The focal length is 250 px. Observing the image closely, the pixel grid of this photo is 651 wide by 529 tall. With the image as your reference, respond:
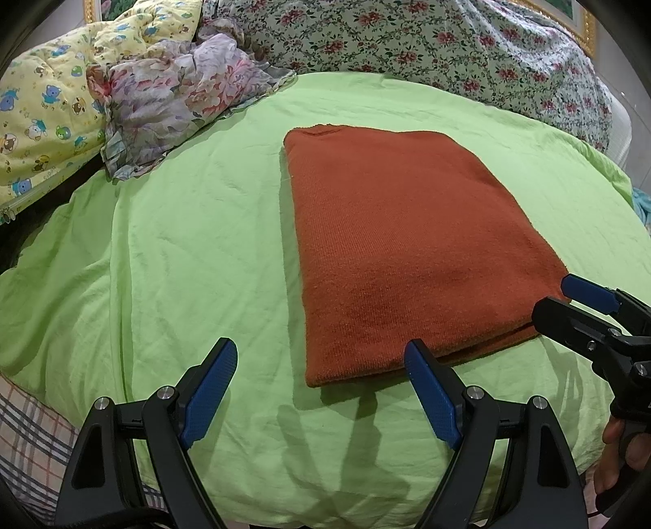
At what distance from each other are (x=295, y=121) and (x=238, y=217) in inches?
9.67

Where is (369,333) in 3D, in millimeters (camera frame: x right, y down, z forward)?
(28, 36, 146)

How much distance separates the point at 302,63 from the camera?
1.468 ft

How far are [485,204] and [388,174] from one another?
0.327 feet

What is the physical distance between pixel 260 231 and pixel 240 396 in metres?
0.144

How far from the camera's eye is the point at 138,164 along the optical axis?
1.047ft

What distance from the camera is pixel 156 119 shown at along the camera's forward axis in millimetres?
293

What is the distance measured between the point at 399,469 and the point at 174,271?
0.774 ft

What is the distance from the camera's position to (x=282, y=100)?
0.413 m

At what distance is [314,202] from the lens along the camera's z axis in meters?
0.206

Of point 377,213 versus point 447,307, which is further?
point 377,213

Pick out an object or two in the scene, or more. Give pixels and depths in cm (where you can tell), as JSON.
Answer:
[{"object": "yellow cartoon-bear quilt", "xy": [45, 106]}, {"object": "lime-green sheet", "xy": [183, 252], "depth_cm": 21.3}, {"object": "red-rose floral blanket", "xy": [427, 45]}, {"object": "plain rust-orange sweater", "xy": [407, 244], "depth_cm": 17.2}]

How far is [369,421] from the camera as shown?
13.5cm

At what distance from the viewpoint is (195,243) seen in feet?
0.720

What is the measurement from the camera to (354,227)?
0.185 metres

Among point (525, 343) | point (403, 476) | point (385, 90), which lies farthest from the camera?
point (385, 90)

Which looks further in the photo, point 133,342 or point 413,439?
point 133,342

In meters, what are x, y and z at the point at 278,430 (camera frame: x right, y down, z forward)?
(-0.028, 0.098, 0.133)
